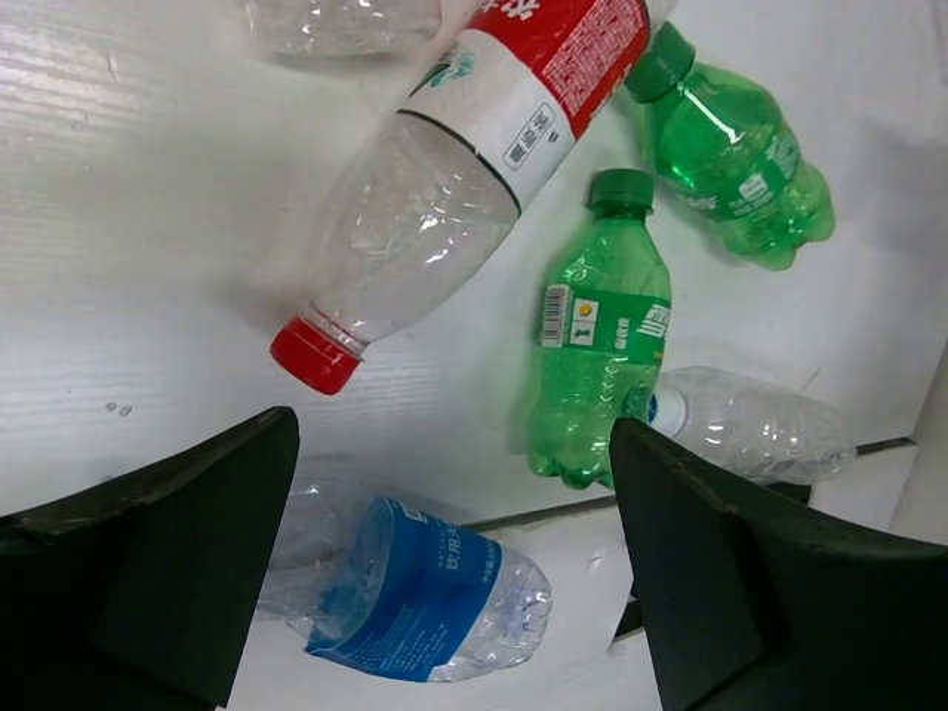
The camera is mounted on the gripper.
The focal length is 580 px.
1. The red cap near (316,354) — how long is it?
3.0 cm
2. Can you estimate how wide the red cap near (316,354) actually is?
1.9 cm
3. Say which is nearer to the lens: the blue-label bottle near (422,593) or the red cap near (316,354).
The red cap
